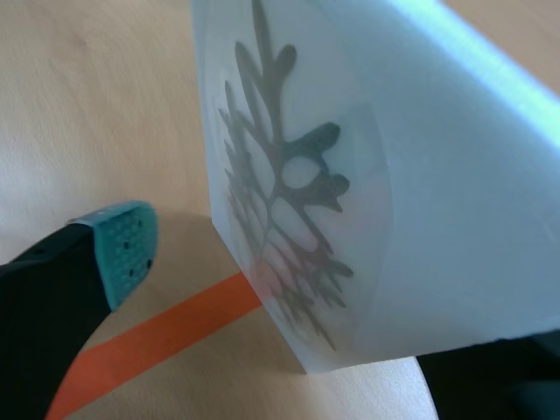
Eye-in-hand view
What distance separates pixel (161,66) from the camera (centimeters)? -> 25.1 cm.
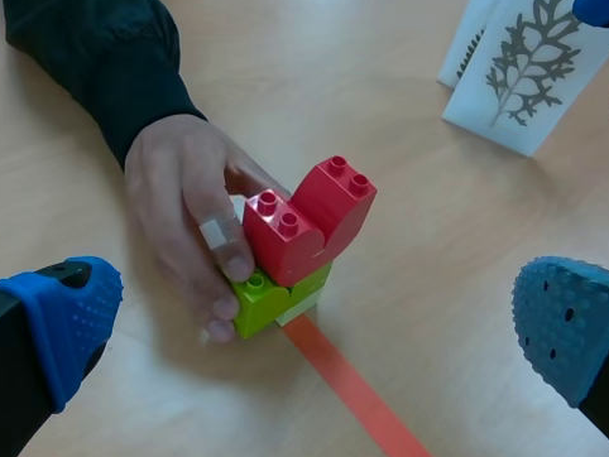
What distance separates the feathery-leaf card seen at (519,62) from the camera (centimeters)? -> 41.1 cm.
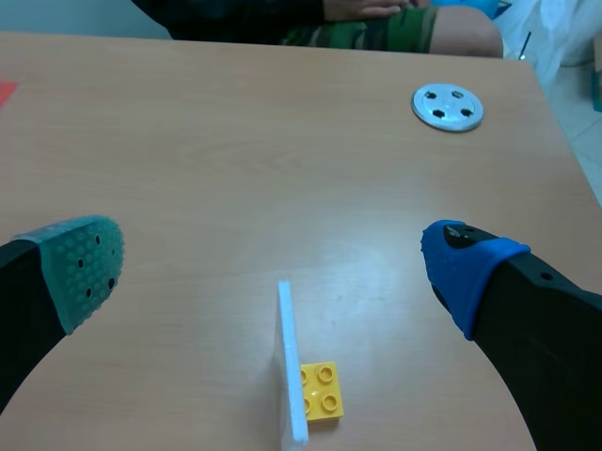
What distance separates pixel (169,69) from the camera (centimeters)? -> 40.7 cm.
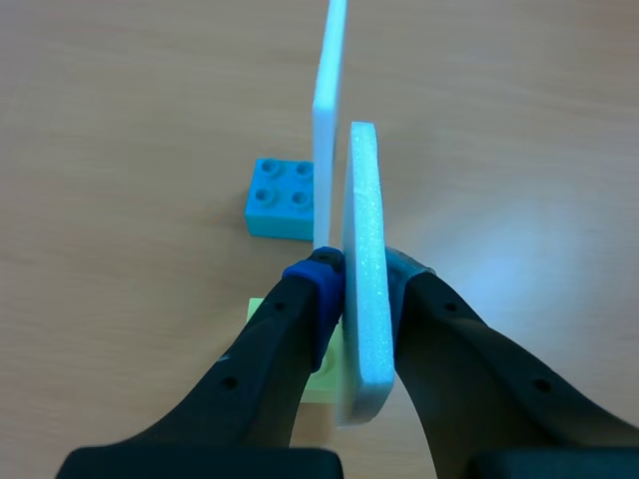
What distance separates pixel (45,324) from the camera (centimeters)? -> 15.8 cm.
